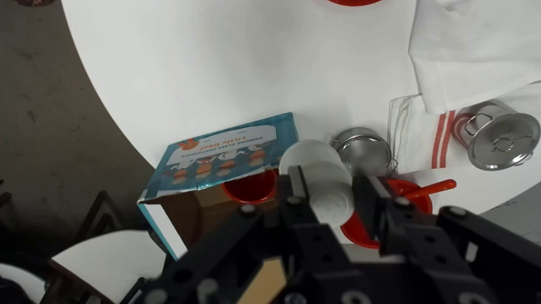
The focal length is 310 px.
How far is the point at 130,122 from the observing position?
545mm

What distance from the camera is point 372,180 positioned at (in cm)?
15.1

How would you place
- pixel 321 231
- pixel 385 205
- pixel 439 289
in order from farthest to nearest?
pixel 385 205 → pixel 321 231 → pixel 439 289

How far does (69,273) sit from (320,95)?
1283mm

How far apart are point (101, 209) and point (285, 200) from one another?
161.5cm

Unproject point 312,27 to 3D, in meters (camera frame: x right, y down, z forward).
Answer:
(0.061, -0.183, 0.452)

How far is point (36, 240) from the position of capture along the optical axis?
170.9 cm

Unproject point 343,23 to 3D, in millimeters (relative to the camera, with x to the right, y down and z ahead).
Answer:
(106, -187, 448)

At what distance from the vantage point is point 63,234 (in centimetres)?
168.3

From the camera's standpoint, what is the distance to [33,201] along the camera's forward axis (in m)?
1.563

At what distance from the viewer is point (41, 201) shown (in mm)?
1562

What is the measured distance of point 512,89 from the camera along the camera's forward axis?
47.9cm

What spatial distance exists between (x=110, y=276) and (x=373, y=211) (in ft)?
4.645

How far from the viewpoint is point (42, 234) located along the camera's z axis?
1.680m

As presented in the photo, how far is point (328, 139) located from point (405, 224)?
1.468 ft

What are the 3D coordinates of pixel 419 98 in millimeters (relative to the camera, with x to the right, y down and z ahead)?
(239, -87, 499)

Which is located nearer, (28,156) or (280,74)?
(280,74)

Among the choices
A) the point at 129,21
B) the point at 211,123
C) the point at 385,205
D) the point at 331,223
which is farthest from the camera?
the point at 211,123

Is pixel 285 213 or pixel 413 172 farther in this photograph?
pixel 413 172

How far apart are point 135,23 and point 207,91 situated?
5.60 inches

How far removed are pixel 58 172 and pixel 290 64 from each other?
1.452m

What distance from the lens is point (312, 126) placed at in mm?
537

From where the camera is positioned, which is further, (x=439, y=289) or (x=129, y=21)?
(x=129, y=21)
